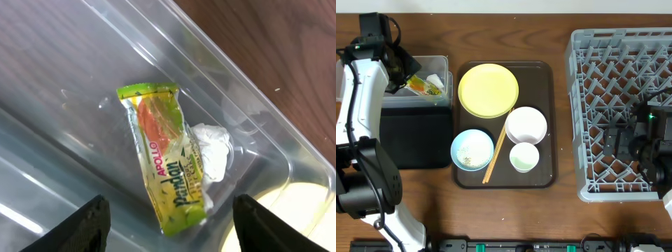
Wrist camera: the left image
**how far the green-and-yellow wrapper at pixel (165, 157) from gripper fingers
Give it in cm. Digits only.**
10.5

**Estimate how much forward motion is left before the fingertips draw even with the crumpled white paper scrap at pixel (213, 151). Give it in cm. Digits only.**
10.8

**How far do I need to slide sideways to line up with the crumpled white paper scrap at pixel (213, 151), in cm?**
right: 4.1

